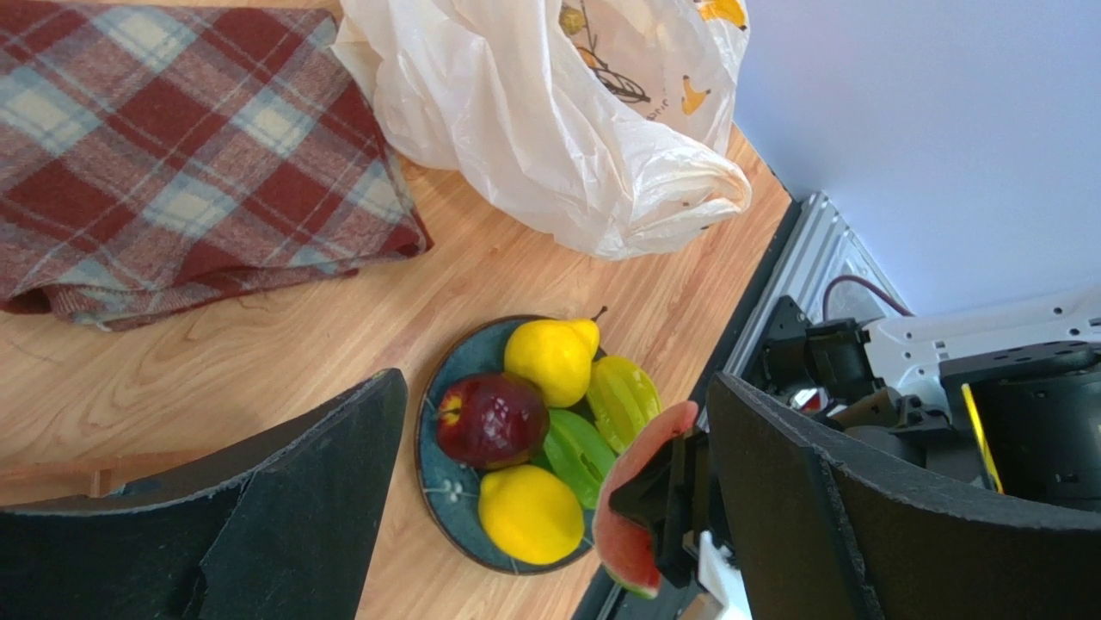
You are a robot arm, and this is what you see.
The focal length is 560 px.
As the camera sees it, how much left or right, up or down, and forward or back does the red plaid cloth at (204, 188) need to travel to get to the plate at (449, 479)? In centimeters, please. Round it. Count right and up and forward as positive. Format: JSON
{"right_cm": 15, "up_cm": -21, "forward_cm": 6}
The lemon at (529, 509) won't move. To reach it, does the plastic bag at (579, 119) go up or down in the image? Format: JSON
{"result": "down"}
To reach the plastic bag at (579, 119), does the red plaid cloth at (204, 188) need to go left or right, judging by the image? Format: JSON
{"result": "right"}
